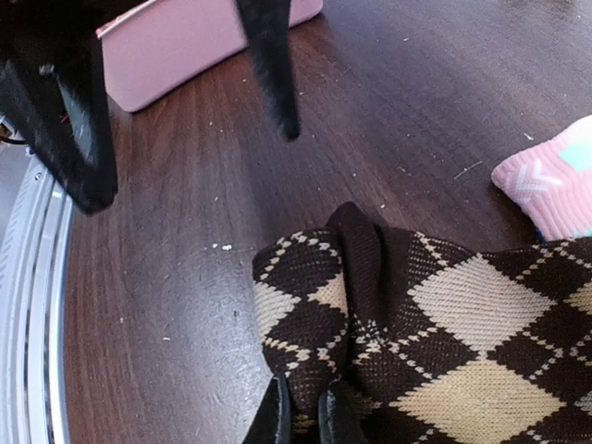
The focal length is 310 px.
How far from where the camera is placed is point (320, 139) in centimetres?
16.3

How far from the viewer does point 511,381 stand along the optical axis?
0.076 metres

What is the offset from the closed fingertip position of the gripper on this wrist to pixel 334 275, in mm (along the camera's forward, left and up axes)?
(3, -9, 38)

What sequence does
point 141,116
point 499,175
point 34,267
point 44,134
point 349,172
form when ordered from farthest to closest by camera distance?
1. point 141,116
2. point 34,267
3. point 349,172
4. point 499,175
5. point 44,134

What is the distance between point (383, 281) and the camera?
4.14 inches

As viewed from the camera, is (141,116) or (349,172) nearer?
(349,172)

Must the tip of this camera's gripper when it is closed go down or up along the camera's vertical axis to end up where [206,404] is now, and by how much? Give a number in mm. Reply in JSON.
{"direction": "down", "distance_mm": 19}

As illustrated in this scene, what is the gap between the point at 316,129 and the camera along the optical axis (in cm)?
16.8

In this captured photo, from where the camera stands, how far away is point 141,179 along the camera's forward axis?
0.194 m

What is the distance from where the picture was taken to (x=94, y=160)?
82 millimetres

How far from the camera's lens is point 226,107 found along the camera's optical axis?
0.208 meters

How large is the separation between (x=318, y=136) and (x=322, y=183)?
0.033m

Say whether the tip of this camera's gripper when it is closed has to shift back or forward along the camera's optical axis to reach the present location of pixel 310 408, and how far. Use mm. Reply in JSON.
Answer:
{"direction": "back", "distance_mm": 18}

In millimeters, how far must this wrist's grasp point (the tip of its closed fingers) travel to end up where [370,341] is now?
26

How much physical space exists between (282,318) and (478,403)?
7.0cm

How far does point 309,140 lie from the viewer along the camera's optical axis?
0.542 feet

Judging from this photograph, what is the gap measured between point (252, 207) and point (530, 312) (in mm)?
128

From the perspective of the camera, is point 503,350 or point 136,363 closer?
point 503,350

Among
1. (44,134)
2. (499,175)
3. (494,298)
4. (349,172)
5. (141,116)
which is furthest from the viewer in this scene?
(141,116)

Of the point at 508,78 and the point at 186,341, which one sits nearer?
the point at 186,341

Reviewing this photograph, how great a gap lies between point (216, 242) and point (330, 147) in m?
0.075

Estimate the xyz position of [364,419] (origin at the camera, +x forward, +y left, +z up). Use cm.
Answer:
(8.5, -2.1, -6.4)

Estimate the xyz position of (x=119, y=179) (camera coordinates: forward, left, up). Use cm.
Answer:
(20.5, 13.4, 3.0)

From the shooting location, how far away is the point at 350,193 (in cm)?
14.0

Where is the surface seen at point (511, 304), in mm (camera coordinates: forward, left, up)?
(88, -72, -29)

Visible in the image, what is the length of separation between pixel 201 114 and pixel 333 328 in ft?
0.612
